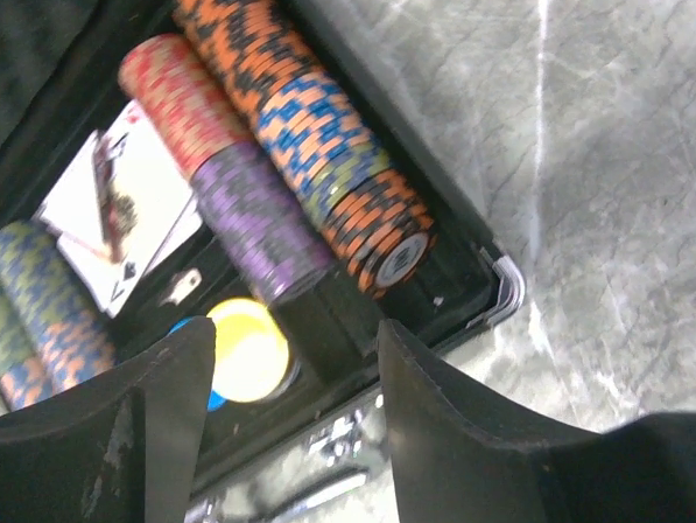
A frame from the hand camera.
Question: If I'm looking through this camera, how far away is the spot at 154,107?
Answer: 22.6 cm

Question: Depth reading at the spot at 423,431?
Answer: 9.0 cm

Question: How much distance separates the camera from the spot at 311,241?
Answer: 21.2 cm

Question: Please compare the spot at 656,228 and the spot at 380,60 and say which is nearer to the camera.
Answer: The spot at 656,228

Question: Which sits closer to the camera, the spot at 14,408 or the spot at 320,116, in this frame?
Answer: The spot at 320,116

